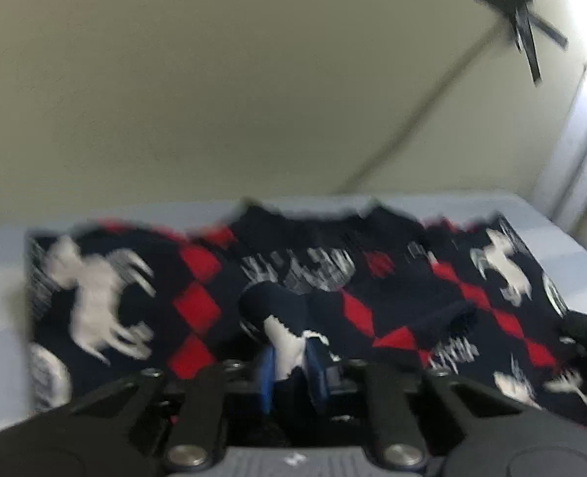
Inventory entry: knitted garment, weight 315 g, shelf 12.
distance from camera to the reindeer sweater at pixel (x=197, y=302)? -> Roughly 0.183 metres.
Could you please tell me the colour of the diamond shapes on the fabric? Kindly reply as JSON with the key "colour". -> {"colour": "red"}
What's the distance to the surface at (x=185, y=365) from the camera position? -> It's 0.156 metres away.
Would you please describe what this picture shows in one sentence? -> A dark knitted garment with red diamonds and white animal motifs lies on a pale surface in front of a plain wall, with part of a black gripper at the bottom edge.
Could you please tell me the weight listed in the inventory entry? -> 315 g
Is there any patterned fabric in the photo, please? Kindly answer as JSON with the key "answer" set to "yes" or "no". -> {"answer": "yes"}
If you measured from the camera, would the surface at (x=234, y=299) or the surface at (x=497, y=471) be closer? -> That would be the surface at (x=497, y=471).
